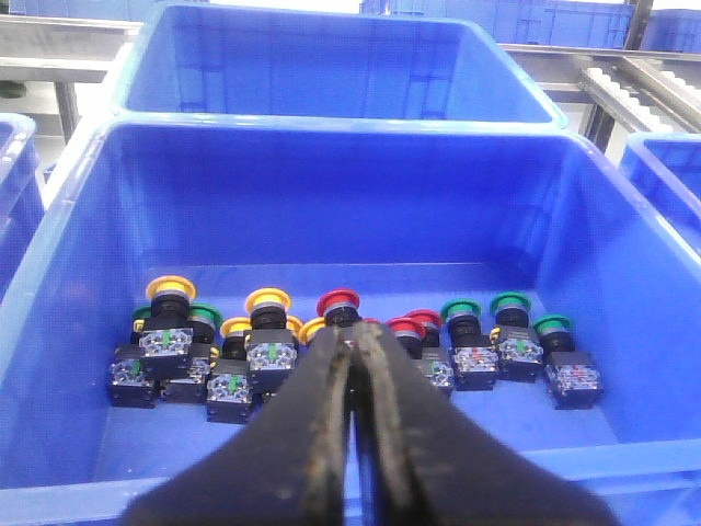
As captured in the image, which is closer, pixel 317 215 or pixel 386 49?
pixel 317 215

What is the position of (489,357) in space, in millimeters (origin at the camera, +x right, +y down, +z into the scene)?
(116, 101, 456)

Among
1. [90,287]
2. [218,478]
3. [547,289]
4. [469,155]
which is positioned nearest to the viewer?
[218,478]

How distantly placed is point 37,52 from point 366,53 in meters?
0.67

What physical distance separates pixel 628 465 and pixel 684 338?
15.8 cm

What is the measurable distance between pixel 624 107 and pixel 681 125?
105mm

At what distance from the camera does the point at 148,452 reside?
1.282 ft

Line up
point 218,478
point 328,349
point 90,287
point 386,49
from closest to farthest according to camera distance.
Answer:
point 218,478 < point 328,349 < point 90,287 < point 386,49

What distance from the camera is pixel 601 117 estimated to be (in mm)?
1165

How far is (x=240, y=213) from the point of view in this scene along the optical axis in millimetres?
508

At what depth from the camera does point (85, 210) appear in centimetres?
37.0

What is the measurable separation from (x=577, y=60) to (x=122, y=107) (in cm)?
102.5

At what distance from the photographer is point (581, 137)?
0.50 m

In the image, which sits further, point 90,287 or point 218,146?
point 218,146

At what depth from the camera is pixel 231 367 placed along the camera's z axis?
0.42m

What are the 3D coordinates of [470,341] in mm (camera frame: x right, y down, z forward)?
(103, 89, 468)

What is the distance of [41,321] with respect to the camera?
0.967ft

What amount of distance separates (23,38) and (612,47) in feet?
4.87

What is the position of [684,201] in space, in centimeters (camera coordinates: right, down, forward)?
(26.7, -3.0, 43.5)

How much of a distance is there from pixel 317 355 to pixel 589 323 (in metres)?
0.42

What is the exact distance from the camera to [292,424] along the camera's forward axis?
8.0 cm

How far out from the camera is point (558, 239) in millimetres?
520
